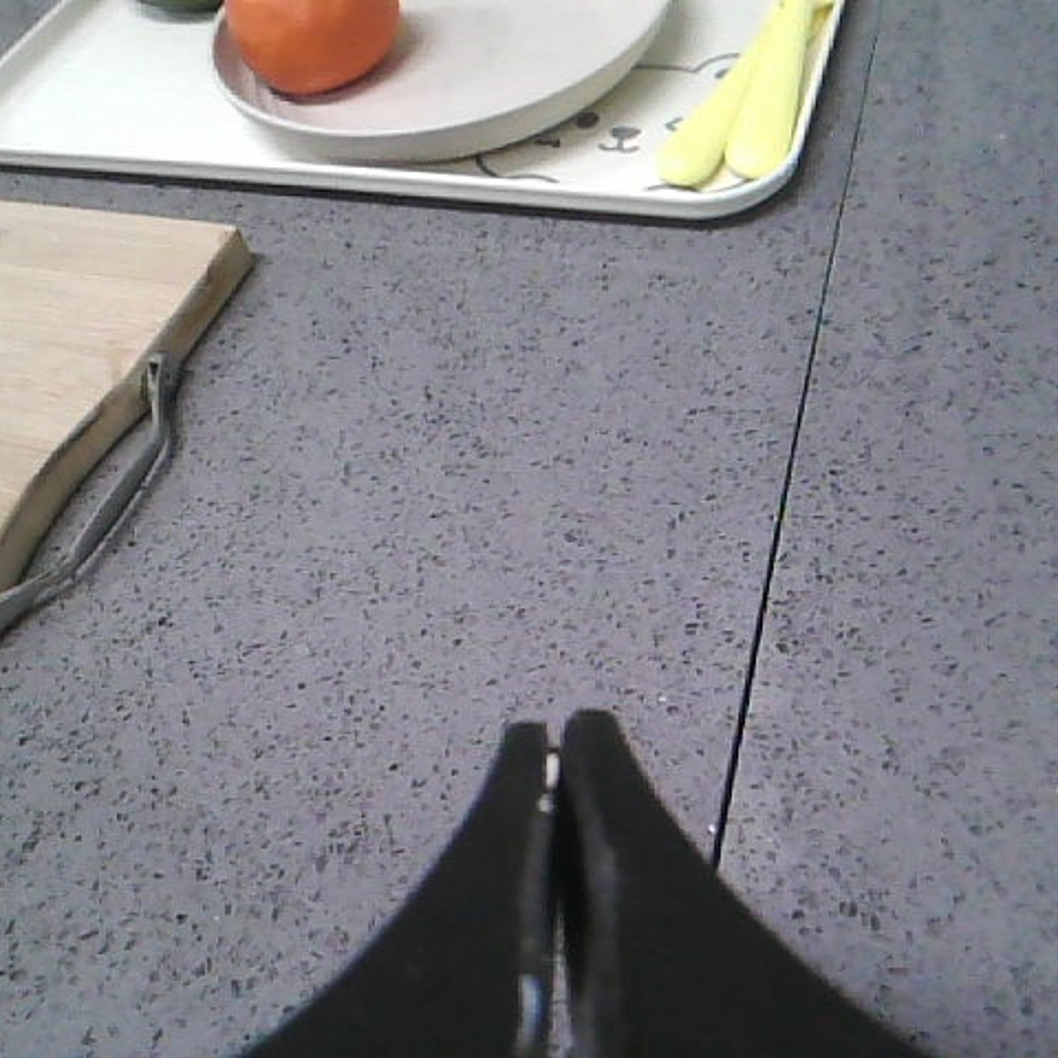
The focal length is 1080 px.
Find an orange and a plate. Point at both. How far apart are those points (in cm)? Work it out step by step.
Orange: pixel (307, 45), depth ≈ 44.0 cm
Plate: pixel (479, 76), depth ≈ 47.0 cm
Offset across the image ≈ 6.7 cm
Depth offset = 47.0 − 44.0 = 3.0 cm
Total distance = √(offset across the image² + depth offset²) = √(6.7² + 3.0²) = 7.3 cm
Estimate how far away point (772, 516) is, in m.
0.307
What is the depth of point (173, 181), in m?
0.458
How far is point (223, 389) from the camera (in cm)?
37.3
